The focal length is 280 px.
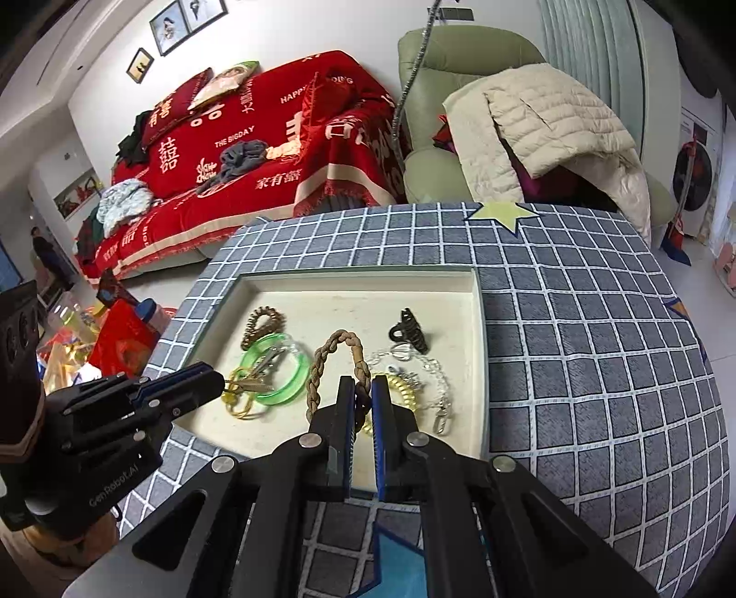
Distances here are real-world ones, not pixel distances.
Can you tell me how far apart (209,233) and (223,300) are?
107.1cm

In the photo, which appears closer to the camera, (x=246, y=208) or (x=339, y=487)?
(x=339, y=487)

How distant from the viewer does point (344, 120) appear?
79.1cm

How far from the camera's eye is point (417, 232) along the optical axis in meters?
0.383

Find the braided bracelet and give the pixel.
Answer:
(338, 364)

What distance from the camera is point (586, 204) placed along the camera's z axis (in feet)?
1.592

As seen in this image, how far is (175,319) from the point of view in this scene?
0.375m

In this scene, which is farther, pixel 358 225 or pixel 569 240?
pixel 358 225

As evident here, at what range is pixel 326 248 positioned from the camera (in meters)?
0.405

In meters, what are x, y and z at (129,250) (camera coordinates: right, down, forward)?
(-1.512, -0.422, 1.364)

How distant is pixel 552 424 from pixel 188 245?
1563 millimetres

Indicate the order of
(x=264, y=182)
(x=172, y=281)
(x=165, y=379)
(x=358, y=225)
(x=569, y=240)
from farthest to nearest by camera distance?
(x=172, y=281) > (x=264, y=182) > (x=358, y=225) > (x=569, y=240) > (x=165, y=379)

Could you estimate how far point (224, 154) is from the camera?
119.1 cm

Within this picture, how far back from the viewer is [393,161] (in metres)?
1.029

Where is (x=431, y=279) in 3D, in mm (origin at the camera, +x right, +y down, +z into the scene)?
(74, -36, 289)

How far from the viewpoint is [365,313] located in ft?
0.983

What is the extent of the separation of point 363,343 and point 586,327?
23.6cm

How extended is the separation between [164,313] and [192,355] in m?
0.448
